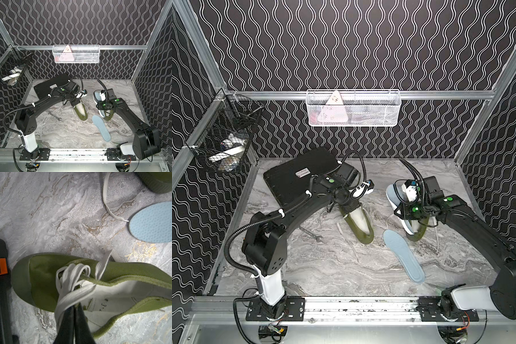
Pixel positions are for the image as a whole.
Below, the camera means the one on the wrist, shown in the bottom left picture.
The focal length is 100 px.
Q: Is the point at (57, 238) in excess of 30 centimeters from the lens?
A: no
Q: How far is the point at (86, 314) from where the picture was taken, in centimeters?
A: 14.5
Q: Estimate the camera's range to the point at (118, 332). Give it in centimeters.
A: 24.1
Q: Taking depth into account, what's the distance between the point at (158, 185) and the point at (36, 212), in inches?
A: 11.0
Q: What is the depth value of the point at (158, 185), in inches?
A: 8.2
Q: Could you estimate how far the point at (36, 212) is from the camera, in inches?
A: 9.3
